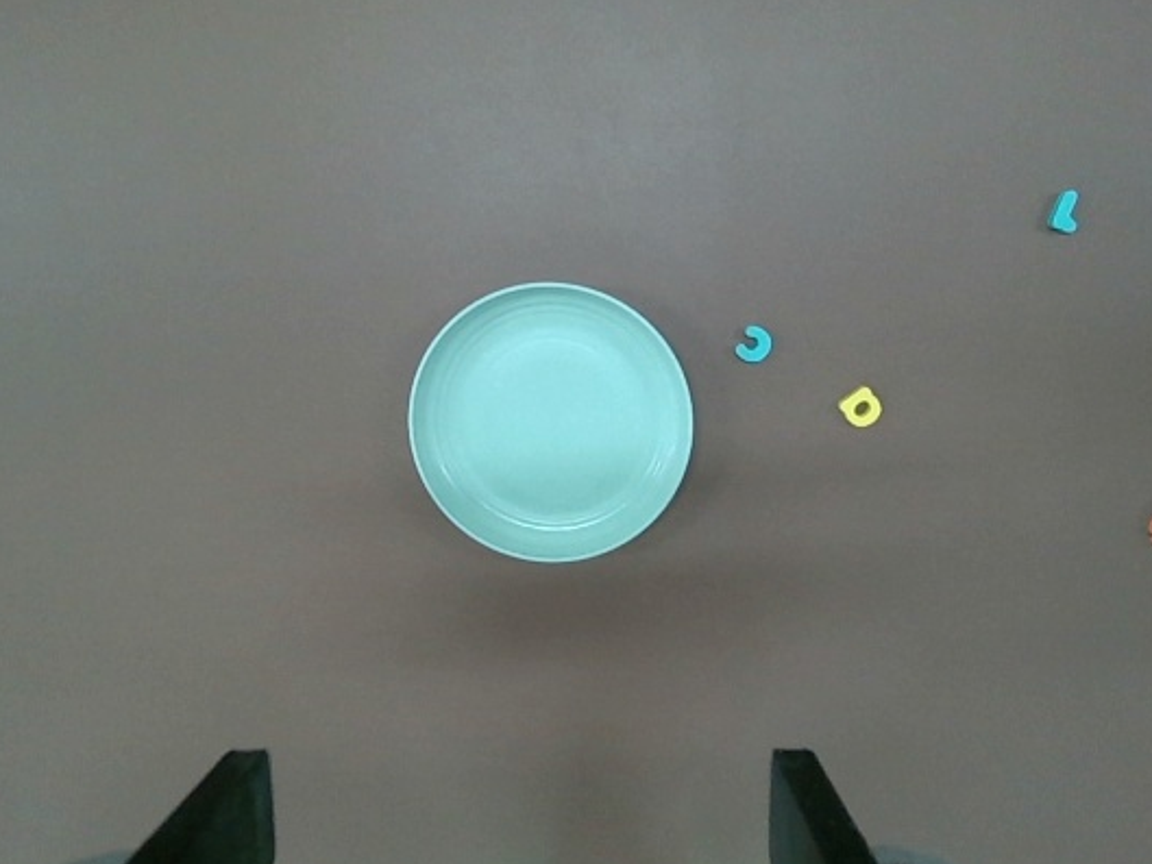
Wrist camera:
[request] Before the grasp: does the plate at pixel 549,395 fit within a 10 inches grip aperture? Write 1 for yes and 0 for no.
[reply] 1
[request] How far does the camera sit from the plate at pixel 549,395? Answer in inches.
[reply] approx. 23.6 inches
